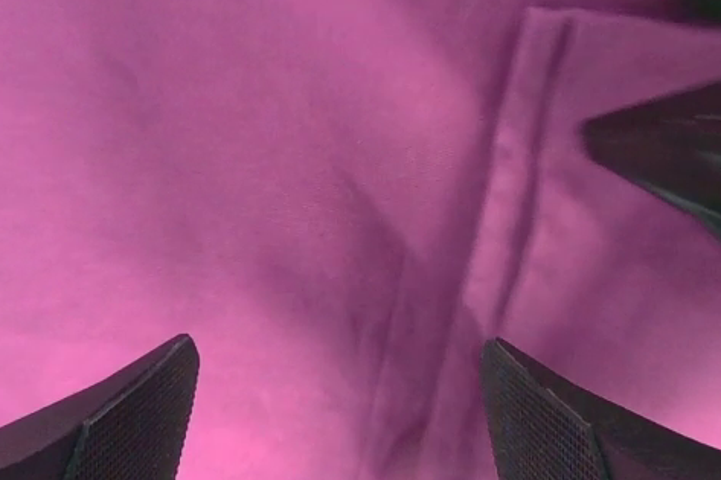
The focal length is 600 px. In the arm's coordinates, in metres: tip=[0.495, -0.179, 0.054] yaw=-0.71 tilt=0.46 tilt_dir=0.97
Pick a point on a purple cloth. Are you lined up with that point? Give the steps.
Purple cloth: pixel (140, 122)
Where the gripper would land: (345, 294)
Error right in the picture ≈ -0.054 m
Error up in the picture ≈ 0.051 m
Picture right, in the arm's axes = (cos(yaw), sin(yaw)) = (cos(-0.71), sin(-0.71)) = (0.758, -0.652)
Picture up, in the arm's axes = (-sin(yaw), cos(yaw)) = (0.652, 0.758)
Move = error right × picture right + error up × picture up = -0.054 × (0.758, -0.652) + 0.051 × (0.652, 0.758) = (-0.008, 0.074) m
New position = tip + move = (0.495, -0.179) + (-0.008, 0.074) = (0.487, -0.105) m
Length of the move = √((-0.008)² + 0.074²) = 0.074 m
Lined up (within 0.02 m)? 0.074 ≥ 0.02, so no
